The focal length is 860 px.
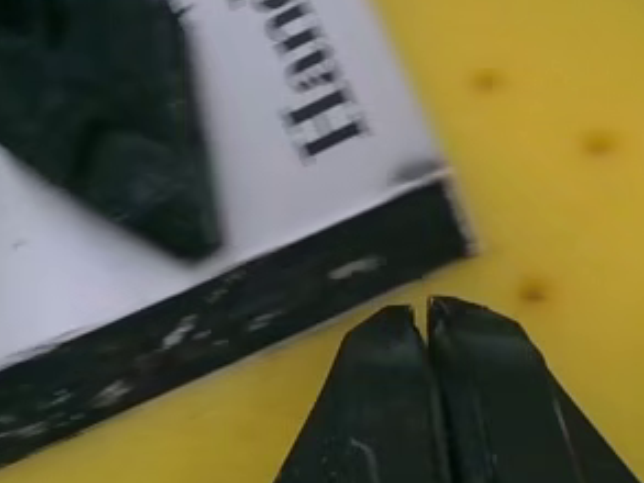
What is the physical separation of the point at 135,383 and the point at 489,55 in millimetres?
66

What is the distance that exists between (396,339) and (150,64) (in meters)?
0.04

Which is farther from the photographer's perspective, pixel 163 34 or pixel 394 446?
pixel 163 34

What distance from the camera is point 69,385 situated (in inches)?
4.07

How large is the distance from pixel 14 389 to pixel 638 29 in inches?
3.82

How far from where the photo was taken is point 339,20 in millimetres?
106

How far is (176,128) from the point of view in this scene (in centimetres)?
10.0

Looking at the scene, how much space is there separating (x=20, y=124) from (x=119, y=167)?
0.01 meters

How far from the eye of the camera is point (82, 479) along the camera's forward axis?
0.10 meters

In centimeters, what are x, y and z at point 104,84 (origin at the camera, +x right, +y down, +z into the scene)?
(-2.5, -1.8, 9.8)

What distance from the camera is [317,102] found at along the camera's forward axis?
0.10 m

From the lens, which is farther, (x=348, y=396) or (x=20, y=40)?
(x=20, y=40)

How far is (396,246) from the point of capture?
0.10 m

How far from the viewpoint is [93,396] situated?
0.340 ft

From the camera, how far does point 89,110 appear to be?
10.0 cm

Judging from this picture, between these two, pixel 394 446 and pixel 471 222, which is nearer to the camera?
pixel 394 446

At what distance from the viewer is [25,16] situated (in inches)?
3.88

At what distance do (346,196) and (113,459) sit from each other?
4.2cm

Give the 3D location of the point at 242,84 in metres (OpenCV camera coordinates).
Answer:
(-0.010, -0.019, 0.106)

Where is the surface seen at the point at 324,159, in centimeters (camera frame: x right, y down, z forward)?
(0.0, -1.0, 10.4)
